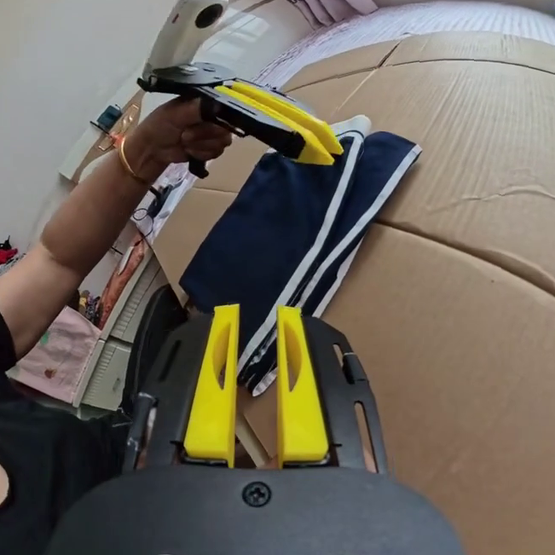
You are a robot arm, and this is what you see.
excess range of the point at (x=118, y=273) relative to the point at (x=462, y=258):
55.2 inches
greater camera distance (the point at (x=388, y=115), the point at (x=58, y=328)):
the point at (x=58, y=328)
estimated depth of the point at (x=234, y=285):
19.3 inches
